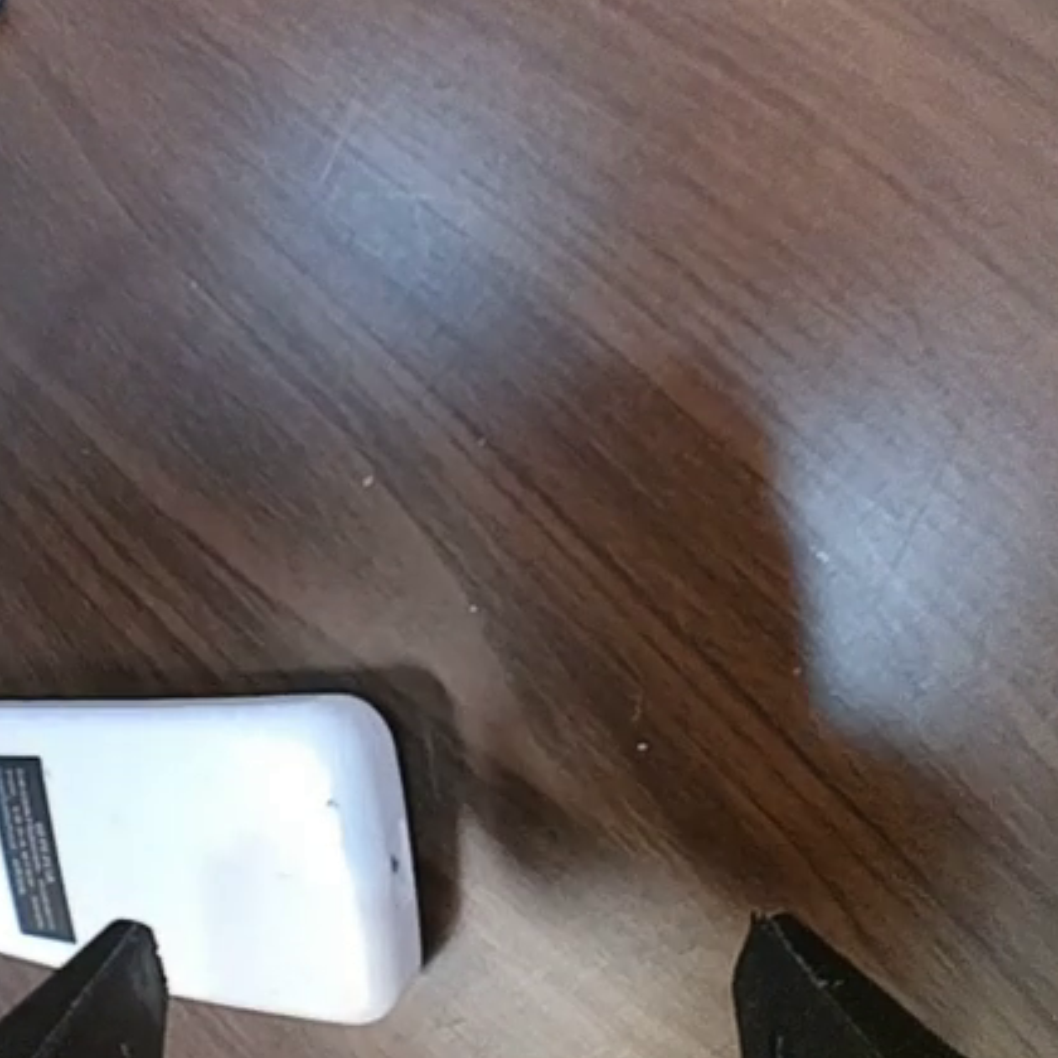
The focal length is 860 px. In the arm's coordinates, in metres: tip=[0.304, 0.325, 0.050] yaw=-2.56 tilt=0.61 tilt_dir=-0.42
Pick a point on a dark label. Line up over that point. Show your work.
Dark label: pixel (13, 774)
Going straight down, the gripper lands at: (534, 879)
Error right in the picture ≈ -0.094 m
Error up in the picture ≈ 0.012 m
Picture right, in the arm's axes = (cos(yaw), sin(yaw)) = (cos(-2.56), sin(-2.56)) = (-0.836, -0.549)
Picture up, in the arm's axes = (-sin(yaw), cos(yaw)) = (0.549, -0.836)
Move = error right · picture right + error up · picture up = -0.094 · (-0.836, -0.549) + 0.012 · (0.549, -0.836) = (0.085, 0.042) m
Goal = tip + move = (0.304, 0.325) + (0.085, 0.042) = (0.389, 0.367) m
Length of the move = √(0.085² + 0.042²) = 0.095 m
Lined up before moving (within 0.02 m)? 0.095 ≥ 0.02, so no
